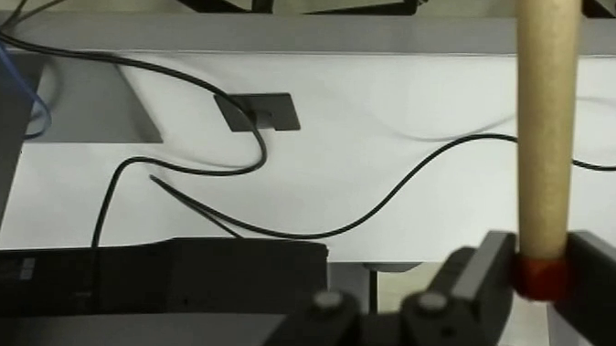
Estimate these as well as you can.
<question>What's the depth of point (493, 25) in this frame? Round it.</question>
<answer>The z-distance from the camera to point (493, 25) is 59 centimetres.</answer>
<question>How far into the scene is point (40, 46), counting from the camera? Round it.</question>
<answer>From where the picture was taken, point (40, 46) is about 61 centimetres away.</answer>
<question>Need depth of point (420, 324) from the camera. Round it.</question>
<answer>Seen from the camera, point (420, 324) lies at a depth of 11 centimetres.</answer>
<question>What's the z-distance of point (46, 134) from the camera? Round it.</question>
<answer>Point (46, 134) lies at roughly 77 centimetres from the camera.</answer>
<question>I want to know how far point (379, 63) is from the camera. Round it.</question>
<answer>In this image, the depth of point (379, 63) is roughly 60 centimetres.</answer>
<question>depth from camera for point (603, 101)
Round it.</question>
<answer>The estimated depth of point (603, 101) from the camera is 64 centimetres.</answer>
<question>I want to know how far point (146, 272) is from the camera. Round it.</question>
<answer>Relative to the camera, point (146, 272) sits at a depth of 67 centimetres.</answer>
